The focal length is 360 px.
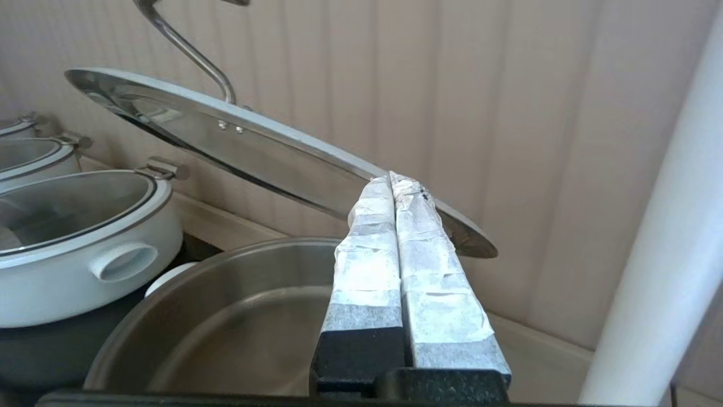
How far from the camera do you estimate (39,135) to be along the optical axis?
3.693 feet

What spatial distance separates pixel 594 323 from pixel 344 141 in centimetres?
36.9

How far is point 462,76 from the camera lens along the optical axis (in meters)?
0.37

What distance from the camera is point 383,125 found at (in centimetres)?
45.3

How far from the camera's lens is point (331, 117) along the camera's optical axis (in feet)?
1.63

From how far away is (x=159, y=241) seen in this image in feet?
1.85

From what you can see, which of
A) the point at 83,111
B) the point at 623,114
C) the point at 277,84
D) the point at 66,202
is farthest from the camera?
the point at 83,111

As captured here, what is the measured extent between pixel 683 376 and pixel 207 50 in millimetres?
749

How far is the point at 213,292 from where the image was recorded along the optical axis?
1.428ft

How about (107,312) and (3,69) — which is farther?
(3,69)

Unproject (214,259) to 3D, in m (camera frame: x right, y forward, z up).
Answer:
(-0.178, 0.434, -0.066)

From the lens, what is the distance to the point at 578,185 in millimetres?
348

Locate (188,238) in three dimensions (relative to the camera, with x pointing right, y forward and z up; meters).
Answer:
(-0.329, 0.682, -0.063)

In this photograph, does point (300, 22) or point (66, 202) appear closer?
point (300, 22)

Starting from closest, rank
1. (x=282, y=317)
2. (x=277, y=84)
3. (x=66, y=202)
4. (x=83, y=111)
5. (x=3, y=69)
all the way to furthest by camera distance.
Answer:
(x=282, y=317) < (x=277, y=84) < (x=66, y=202) < (x=83, y=111) < (x=3, y=69)

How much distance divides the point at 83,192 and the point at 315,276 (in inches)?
20.42

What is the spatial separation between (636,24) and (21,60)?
146.6cm

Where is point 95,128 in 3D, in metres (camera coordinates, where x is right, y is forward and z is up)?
(-0.712, 0.953, 0.203)

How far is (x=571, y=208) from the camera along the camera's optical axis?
0.36 metres

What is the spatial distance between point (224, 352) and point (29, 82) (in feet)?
3.94

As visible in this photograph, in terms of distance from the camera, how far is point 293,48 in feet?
1.59

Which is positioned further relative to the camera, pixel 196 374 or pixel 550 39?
pixel 196 374
